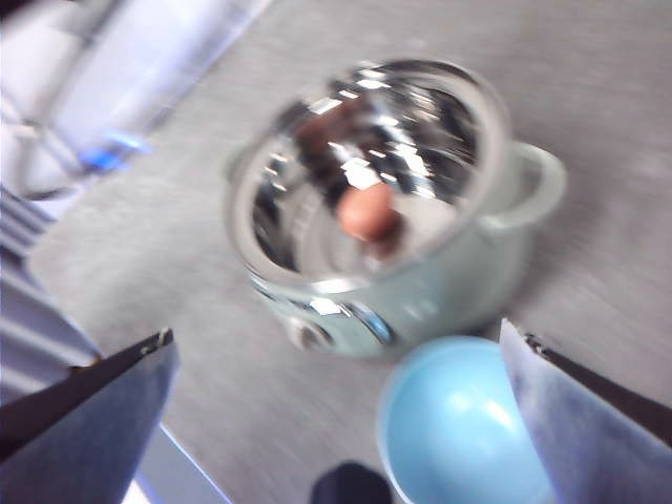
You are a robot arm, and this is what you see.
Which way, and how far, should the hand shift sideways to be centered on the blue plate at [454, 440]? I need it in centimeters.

Right by 8.2 centimeters

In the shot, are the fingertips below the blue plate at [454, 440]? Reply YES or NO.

NO

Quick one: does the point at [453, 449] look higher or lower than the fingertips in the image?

Lower

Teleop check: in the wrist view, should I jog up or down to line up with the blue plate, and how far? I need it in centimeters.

Down by 18.7 centimeters

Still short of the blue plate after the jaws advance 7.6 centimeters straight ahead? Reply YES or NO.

YES

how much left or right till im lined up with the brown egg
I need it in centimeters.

Right by 2.1 centimeters

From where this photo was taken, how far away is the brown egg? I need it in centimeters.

41.1 centimeters

